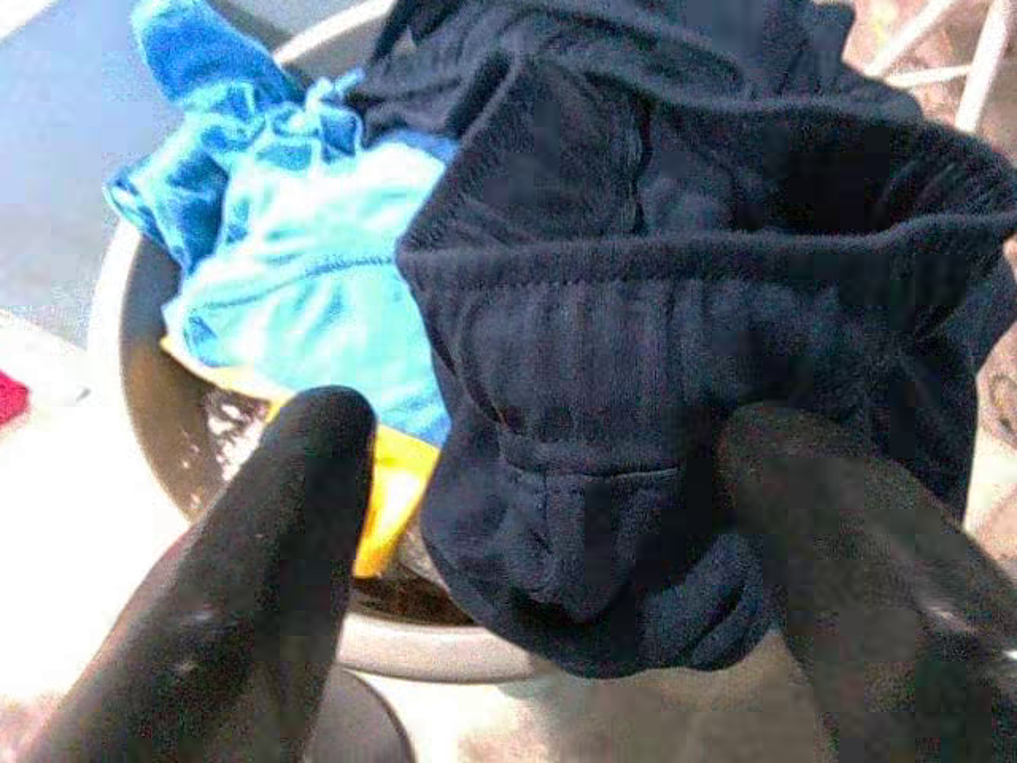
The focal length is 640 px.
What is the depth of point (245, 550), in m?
0.063
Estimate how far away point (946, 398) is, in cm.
16.4
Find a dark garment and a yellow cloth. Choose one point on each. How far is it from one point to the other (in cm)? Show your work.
Dark garment: at (638, 261), depth ≈ 9.5 cm
Yellow cloth: at (404, 460), depth ≈ 19.5 cm
Offset across the image ≈ 6.6 cm
Depth offset = 19.5 − 9.5 = 10.0 cm
Straight-line distance = √(offset across the image² + depth offset²) = √(6.6² + 10.0²) = 12.0 cm
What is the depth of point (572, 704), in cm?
65.0
